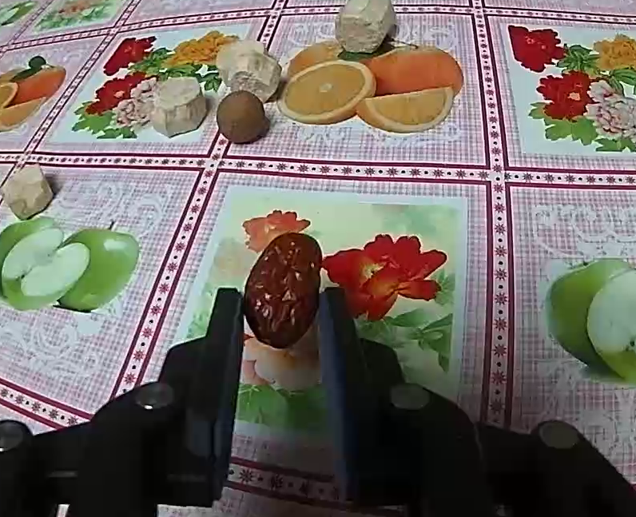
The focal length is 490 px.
Prompt: camera to the surface at <598, 211> distance pls
Give it in inches. Roughly is fine. Tell me briefly.
Response: 7 inches or so.

Prompt: Determine whether the surface at <482, 452> is positioned farther from the camera than the surface at <364, 207>.
Response: no

Prompt: I'm checking: the surface at <533, 450> further than 6 inches from the camera?
Response: no

Prompt: The surface at <616, 127> or the surface at <252, 505>: which one is farther away from the camera? Tell me briefly.
Response: The more distant is the surface at <616, 127>.

Prompt: If I'm looking through this camera, how far away is the surface at <307, 213>? Give it in inches. Roughly is fine. Tell me briefly.
Response: Its depth is about 7 inches.

